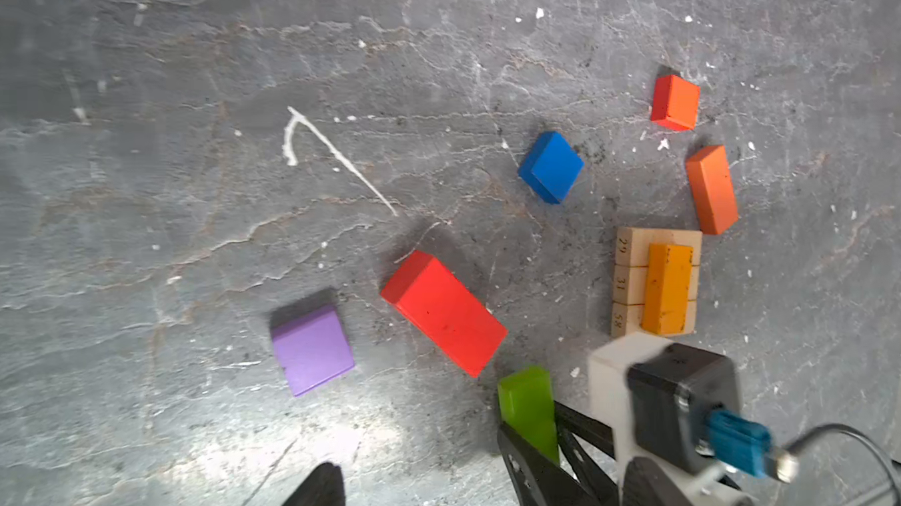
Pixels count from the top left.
- Would a small rightward shift of the gripper, as seen by the wrist camera, take it away from or toward the blue cube @ 550,167?
- toward
- If the blue cube @ 550,167 were pushed farther away from the gripper in the camera view, which side of the gripper would it end up on, left or right?
- right
